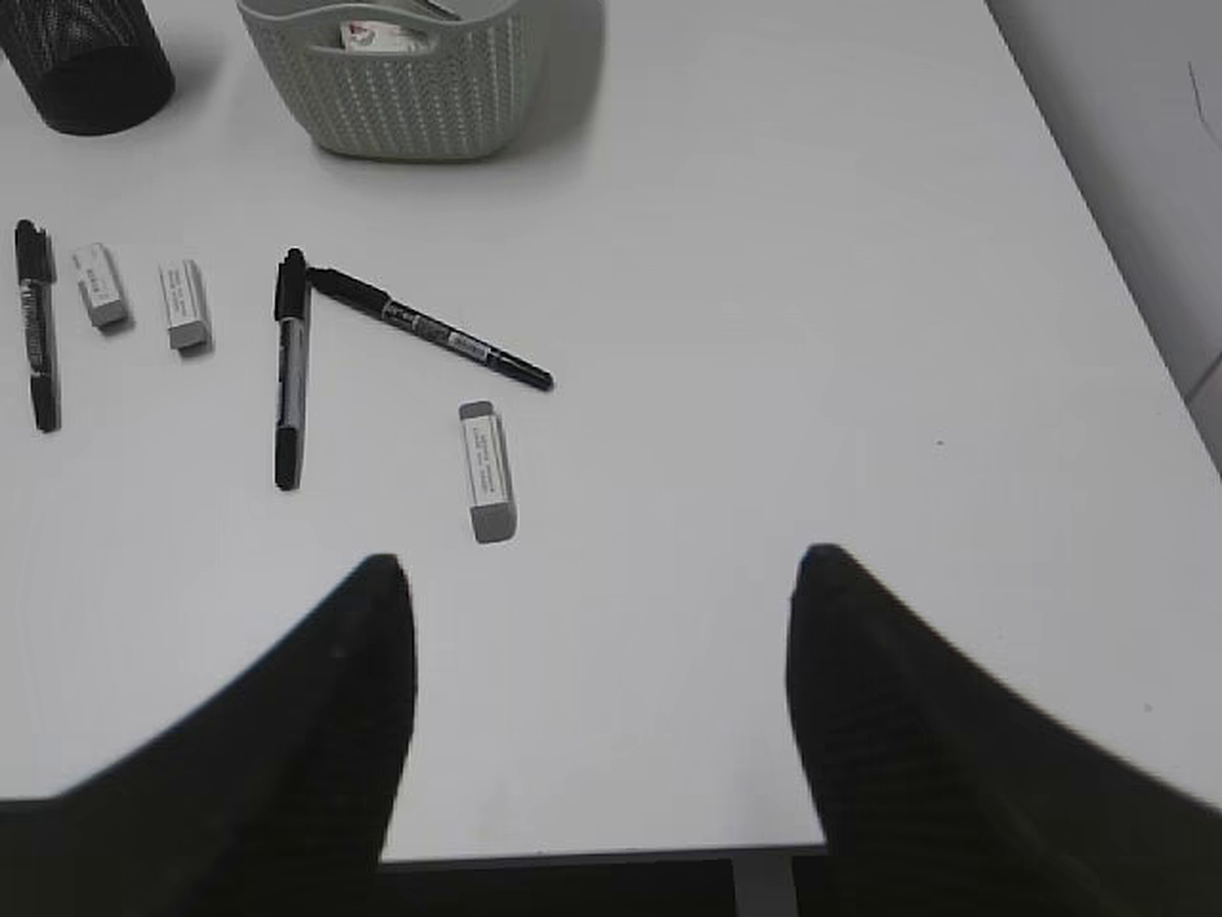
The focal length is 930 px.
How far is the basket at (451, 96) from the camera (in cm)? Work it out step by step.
Real size ~ 13.5 cm
Edges: (273, 80), (537, 80)
Size in pixels = 537 - 273 = 264 px
Distance from the camera = focal length * real size / size in pixels = 930 * 13.5 / 264 = 47.6 cm
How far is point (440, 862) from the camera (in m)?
0.315
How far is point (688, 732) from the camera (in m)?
0.337
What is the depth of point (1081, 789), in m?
0.070
